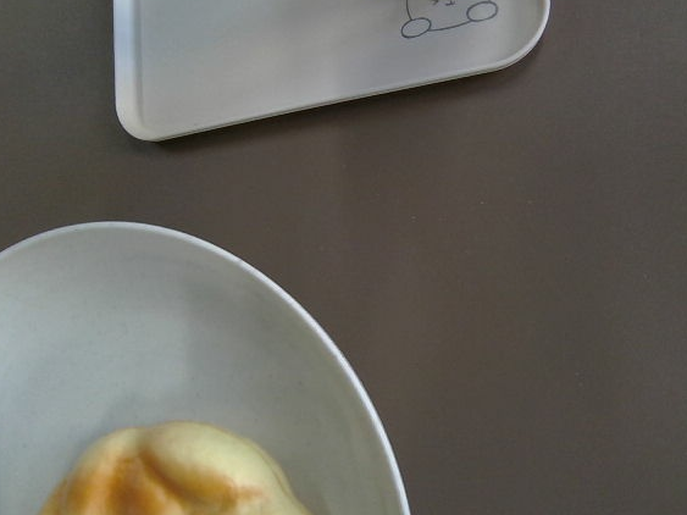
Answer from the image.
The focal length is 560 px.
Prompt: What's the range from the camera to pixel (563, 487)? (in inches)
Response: 11.4 in

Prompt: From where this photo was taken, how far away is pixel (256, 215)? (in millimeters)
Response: 379 mm

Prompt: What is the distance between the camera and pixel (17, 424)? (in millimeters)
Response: 185 mm

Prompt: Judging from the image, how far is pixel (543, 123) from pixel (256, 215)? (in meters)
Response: 0.188 m

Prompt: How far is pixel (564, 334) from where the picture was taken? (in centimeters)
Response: 30.1 cm

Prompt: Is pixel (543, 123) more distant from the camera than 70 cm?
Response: no

